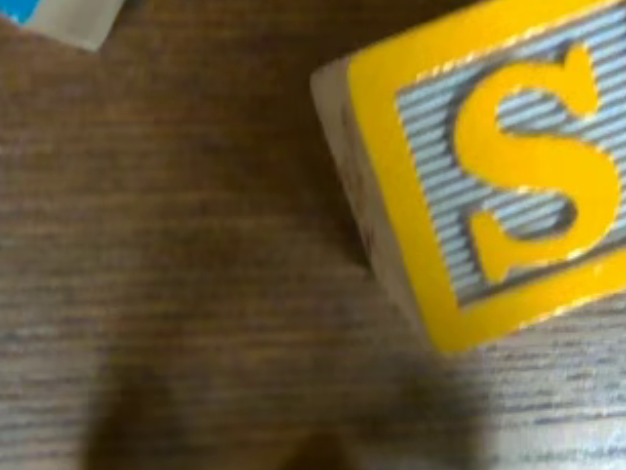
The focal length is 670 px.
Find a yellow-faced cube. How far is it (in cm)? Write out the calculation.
Position in the image: (512, 120)
Edge pixels: (481, 5), (593, 298)
Apparent size = sqrt((593 - 481)**2 + (298 - 5)**2) = 314 px
True size ~ 3.0 cm
Depth = focal length * true size / apparent size = 670 * 3.0 / 314 = 6.4 cm
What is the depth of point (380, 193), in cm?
6.3
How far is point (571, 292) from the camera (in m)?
0.066
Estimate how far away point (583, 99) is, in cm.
6.0
